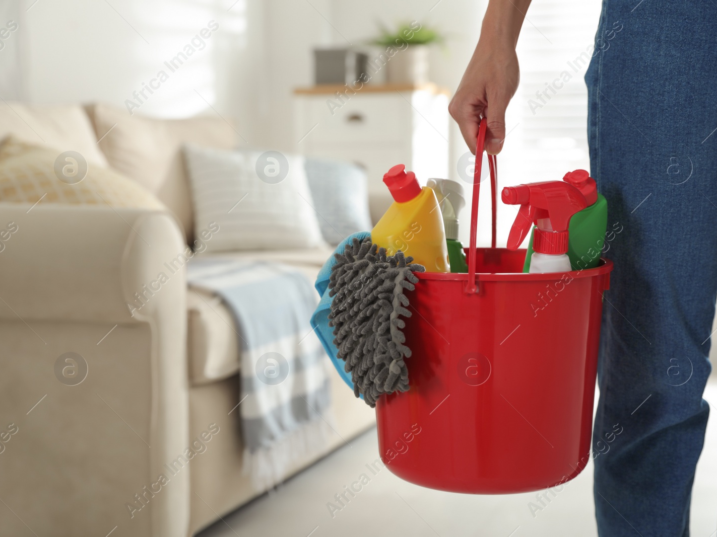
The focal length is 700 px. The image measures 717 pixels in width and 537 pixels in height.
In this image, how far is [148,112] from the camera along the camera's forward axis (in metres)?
2.43

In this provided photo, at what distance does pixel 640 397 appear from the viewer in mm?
727

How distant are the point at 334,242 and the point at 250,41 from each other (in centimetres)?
146

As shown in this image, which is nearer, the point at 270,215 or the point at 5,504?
the point at 5,504

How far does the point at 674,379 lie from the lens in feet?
2.30

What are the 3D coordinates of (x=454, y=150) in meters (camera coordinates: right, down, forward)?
(0.42, -0.51, 3.03)

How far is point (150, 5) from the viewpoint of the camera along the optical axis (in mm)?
2430

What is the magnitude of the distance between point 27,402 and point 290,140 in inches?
86.1

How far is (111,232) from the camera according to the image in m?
1.02

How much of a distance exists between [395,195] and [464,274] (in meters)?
0.11

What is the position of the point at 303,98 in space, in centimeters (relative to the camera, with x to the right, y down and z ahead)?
(-22, -68, 281)

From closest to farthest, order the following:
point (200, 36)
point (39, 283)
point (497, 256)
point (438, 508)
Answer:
1. point (497, 256)
2. point (39, 283)
3. point (438, 508)
4. point (200, 36)

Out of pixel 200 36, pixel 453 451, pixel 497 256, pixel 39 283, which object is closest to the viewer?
pixel 453 451

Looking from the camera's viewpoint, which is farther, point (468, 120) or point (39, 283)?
point (39, 283)

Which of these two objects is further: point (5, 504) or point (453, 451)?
point (5, 504)

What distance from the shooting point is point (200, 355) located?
3.84ft

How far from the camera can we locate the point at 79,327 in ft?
3.64

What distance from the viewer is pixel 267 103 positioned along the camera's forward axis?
3244 millimetres

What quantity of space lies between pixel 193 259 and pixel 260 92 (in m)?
1.72

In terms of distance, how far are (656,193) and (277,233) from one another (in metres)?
1.29

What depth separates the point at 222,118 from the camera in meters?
2.30

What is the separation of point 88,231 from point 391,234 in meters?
0.57

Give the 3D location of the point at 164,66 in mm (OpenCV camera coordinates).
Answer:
(-692, -719, 2508)
